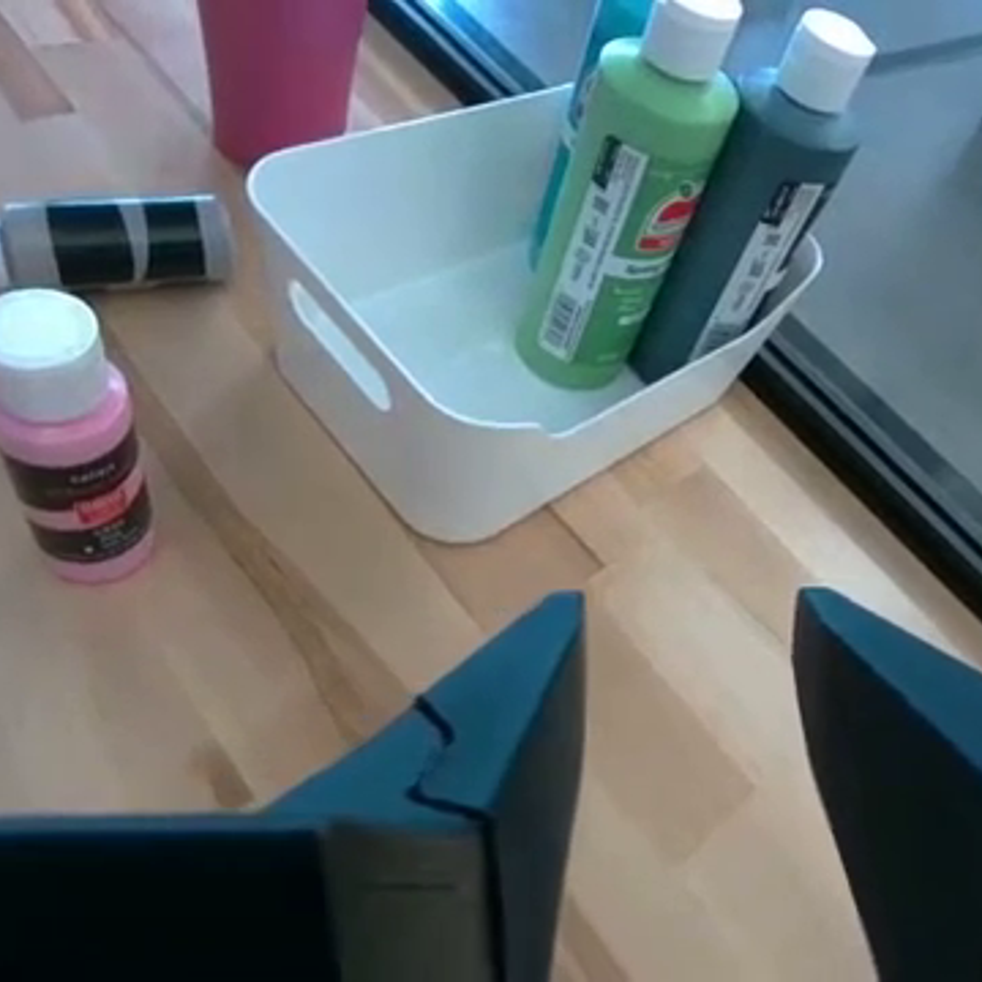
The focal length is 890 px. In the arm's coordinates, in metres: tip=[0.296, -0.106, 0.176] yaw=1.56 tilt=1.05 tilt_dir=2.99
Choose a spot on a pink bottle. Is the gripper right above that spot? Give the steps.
Pink bottle: at (66, 440)
Going straight down, the gripper lands at: (499, 949)
Gap right in the image ≈ -0.132 m
Gap up in the image ≈ 0.097 m
Image right, in the arm's axes = (cos(yaw), sin(yaw)) = (cos(1.56), sin(1.56)) = (0.011, 1.000)
Image up, in the arm's axes = (-sin(yaw), cos(yaw)) = (-1.000, 0.011)
Move = gap right × image right + gap up × image up = -0.132 × (0.011, 1.000) + 0.097 × (-1.000, 0.011) = (-0.098, -0.131) m
Target = tip + move = (0.296, -0.106) + (-0.098, -0.131) = (0.198, -0.237) m
Length of the move = √((-0.098)² + (-0.131)²) = 0.164 m
Lined up (within 0.02 m)? 0.164 ≥ 0.02, so no
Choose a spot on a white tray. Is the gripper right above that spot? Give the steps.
White tray: at (473, 385)
Going straight down, the gripper lands at: (499, 949)
Gap right in the image ≈ -0.031 m
Gap up in the image ≈ 0.211 m
Image right, in the arm's axes = (cos(yaw), sin(yaw)) = (cos(1.56), sin(1.56)) = (0.011, 1.000)
Image up, in the arm's axes = (-sin(yaw), cos(yaw)) = (-1.000, 0.011)
Move = gap right × image right + gap up × image up = -0.031 × (0.011, 1.000) + 0.211 × (-1.000, 0.011) = (-0.211, -0.029) m
Target = tip + move = (0.296, -0.106) + (-0.211, -0.029) = (0.085, -0.135) m
Length of the move = √((-0.211)² + (-0.029)²) = 0.213 m
Lined up (within 0.02 m)? 0.213 ≥ 0.02, so no
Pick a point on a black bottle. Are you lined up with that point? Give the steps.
Black bottle: at (94, 241)
Going straight down, the gripper lands at: (499, 949)
Gap right in the image ≈ -0.176 m
Gap up in the image ≈ 0.218 m
Image right, in the arm's axes = (cos(yaw), sin(yaw)) = (cos(1.56), sin(1.56)) = (0.011, 1.000)
Image up, in the arm's axes = (-sin(yaw), cos(yaw)) = (-1.000, 0.011)
Move = gap right × image right + gap up × image up = -0.176 × (0.011, 1.000) + 0.218 × (-1.000, 0.011) = (-0.220, -0.174) m
Target = tip + move = (0.296, -0.106) + (-0.220, -0.174) = (0.076, -0.280) m
Length of the move = √((-0.220)² + (-0.174)²) = 0.280 m
Lined up (within 0.02 m)? 0.280 ≥ 0.02, so no
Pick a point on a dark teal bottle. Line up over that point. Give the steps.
Dark teal bottle: at (765, 192)
Going straight down, the gripper lands at: (499, 949)
Gap right in the image ≈ 0.058 m
Gap up in the image ≈ 0.225 m
Image right, in the arm's axes = (cos(yaw), sin(yaw)) = (cos(1.56), sin(1.56)) = (0.011, 1.000)
Image up, in the arm's axes = (-sin(yaw), cos(yaw)) = (-1.000, 0.011)
Move = gap right × image right + gap up × image up = 0.058 × (0.011, 1.000) + 0.225 × (-1.000, 0.011) = (-0.224, 0.060) m
Target = tip + move = (0.296, -0.106) + (-0.224, 0.060) = (0.072, -0.046) m
Length of the move = √((-0.224)² + 0.060²) = 0.232 m
Already lined up (within 0.02 m)? 0.232 ≥ 0.02, so no
